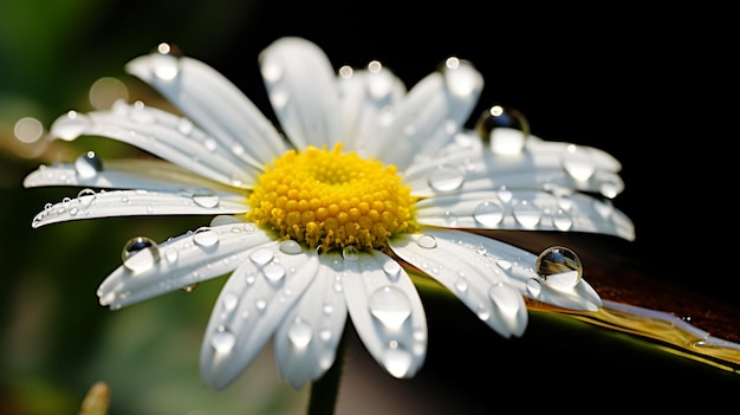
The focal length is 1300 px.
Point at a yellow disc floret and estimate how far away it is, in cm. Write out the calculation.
Location: (332, 200)
Edges: (252, 192), (411, 208)
Span in pixels = √((411 - 252)² + (208 - 192)²) = 160 px
Actual span ≈ 1.2 cm
Depth = focal length × actual span / span in pixels = 1300 × 1.2 / 160 = 9.8 cm
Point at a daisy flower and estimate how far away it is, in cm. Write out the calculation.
Location: (332, 203)
Edges: (25, 180), (630, 227)
Span in pixels = √((630 - 25)² + (227 - 180)²) = 607 px
Actual span ≈ 4.5 cm
Depth = focal length × actual span / span in pixels = 1300 × 4.5 / 607 = 9.6 cm
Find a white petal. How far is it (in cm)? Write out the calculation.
Location: (514, 169)
Edges: (408, 169), (618, 167)
Span in pixels = √((618 - 408)² + (169 - 167)²) = 210 px
Actual span ≈ 1.7 cm
Depth = focal length × actual span / span in pixels = 1300 × 1.7 / 210 = 10.5 cm
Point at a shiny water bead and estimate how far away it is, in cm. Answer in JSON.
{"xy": [504, 129], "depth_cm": 10.7}
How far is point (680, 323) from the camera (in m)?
0.091
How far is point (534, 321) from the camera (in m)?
0.089
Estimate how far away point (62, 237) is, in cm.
14.0
